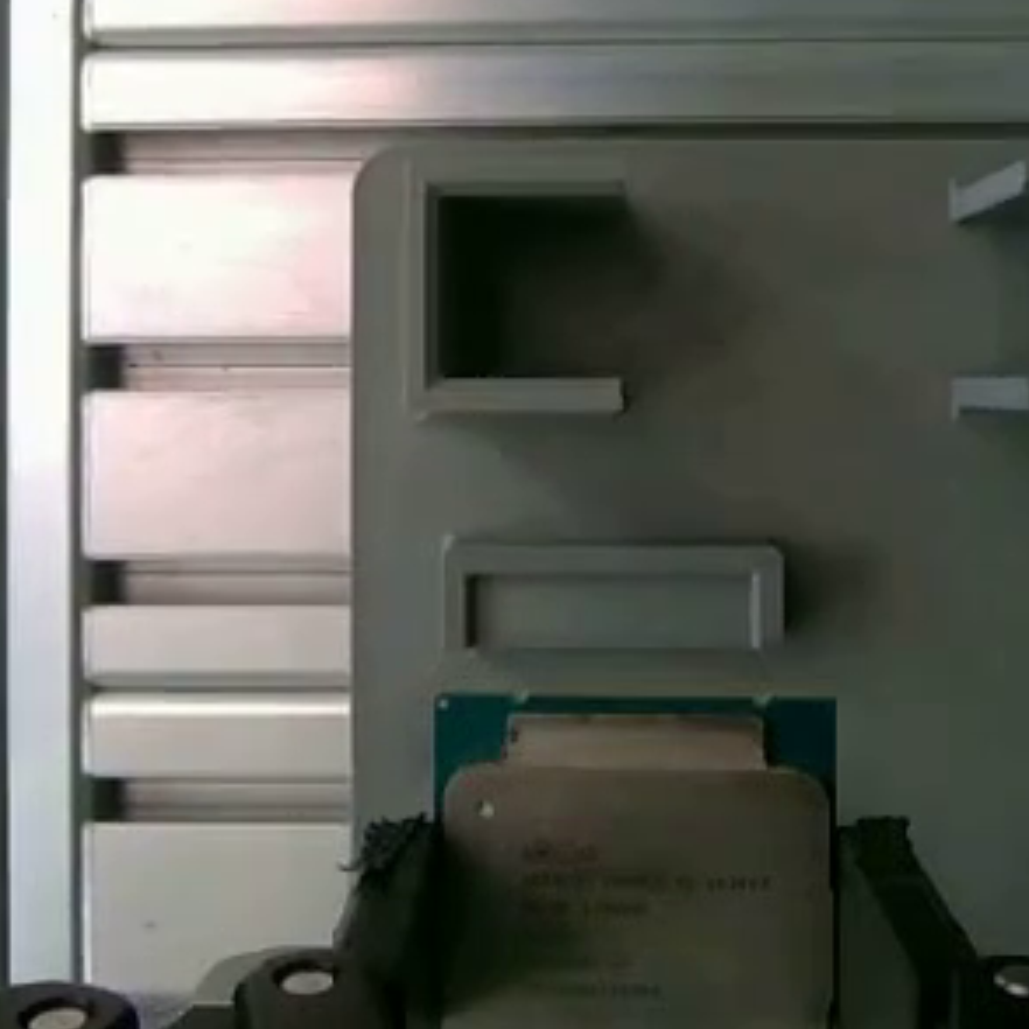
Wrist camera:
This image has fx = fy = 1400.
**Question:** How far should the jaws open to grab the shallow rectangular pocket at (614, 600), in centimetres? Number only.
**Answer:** 1.8

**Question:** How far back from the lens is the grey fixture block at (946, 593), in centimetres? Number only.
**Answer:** 24.7

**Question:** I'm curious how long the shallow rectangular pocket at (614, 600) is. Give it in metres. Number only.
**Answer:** 0.057

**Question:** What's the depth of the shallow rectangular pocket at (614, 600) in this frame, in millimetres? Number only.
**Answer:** 239

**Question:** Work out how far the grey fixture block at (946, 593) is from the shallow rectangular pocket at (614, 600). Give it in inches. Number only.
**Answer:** 2.4

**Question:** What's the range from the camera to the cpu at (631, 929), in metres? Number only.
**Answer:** 0.150

